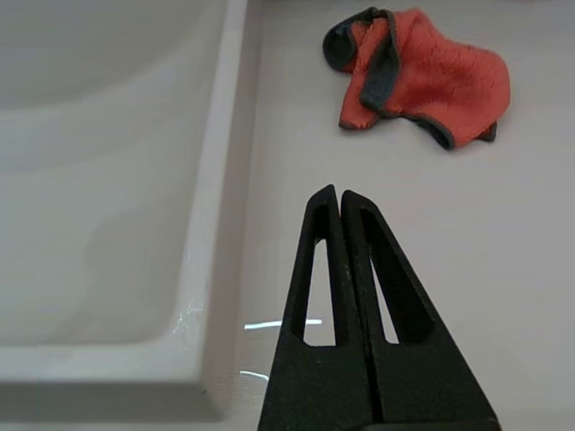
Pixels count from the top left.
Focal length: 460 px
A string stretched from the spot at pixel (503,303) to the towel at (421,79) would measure 0.161 m.
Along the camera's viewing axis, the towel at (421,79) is 0.316 m out.
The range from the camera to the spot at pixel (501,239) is 0.285 m.
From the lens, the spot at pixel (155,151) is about 0.375 m away.
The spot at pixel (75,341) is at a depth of 0.299 m.
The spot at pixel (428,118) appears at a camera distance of 0.329 m.
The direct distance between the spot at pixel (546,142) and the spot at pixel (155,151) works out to 0.302 m.
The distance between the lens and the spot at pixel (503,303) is 0.260 m.
